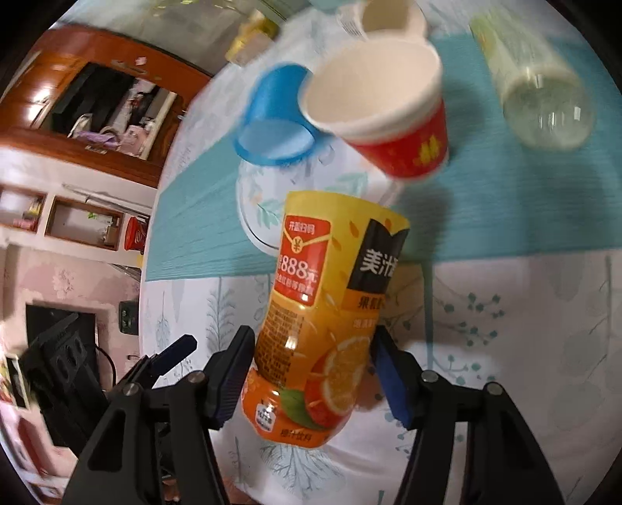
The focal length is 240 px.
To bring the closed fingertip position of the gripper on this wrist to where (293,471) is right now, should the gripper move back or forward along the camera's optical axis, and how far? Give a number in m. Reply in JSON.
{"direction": "forward", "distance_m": 0.021}

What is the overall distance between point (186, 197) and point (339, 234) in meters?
0.368

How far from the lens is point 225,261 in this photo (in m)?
0.243

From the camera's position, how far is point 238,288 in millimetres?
222

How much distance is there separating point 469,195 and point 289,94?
0.496 ft

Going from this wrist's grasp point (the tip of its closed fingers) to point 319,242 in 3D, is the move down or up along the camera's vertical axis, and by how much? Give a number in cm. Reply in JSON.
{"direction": "up", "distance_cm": 4.6}

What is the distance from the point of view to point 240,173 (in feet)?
0.840

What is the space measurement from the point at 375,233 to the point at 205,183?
1.018 ft

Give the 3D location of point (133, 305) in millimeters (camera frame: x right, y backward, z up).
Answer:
(-1111, -1163, -232)

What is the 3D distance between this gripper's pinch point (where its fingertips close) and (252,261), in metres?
0.110

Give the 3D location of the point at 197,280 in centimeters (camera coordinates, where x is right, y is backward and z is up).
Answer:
(-14.5, -27.8, -1.6)

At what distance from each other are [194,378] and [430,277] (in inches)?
4.91

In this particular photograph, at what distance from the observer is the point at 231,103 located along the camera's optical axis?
333 mm

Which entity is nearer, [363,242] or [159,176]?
[363,242]

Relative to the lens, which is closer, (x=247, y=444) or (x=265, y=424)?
(x=265, y=424)

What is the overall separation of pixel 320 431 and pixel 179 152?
61.3 centimetres

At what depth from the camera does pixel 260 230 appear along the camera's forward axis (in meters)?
0.214

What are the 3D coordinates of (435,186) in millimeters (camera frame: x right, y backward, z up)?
(75, -125, 49)

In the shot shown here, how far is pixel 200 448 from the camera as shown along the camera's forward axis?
4.5cm

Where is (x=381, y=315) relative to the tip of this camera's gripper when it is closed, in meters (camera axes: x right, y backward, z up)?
(0.040, -0.007, 0.008)

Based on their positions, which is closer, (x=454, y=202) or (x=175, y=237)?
(x=454, y=202)

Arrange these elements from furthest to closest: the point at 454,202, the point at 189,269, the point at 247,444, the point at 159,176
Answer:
1. the point at 159,176
2. the point at 189,269
3. the point at 247,444
4. the point at 454,202

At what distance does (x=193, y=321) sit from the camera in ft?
0.895

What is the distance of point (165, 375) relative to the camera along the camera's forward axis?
32.7cm

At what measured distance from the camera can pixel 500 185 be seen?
99 mm

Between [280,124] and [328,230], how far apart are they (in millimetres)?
119

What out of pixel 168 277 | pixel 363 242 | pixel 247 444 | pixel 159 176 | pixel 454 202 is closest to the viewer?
pixel 363 242
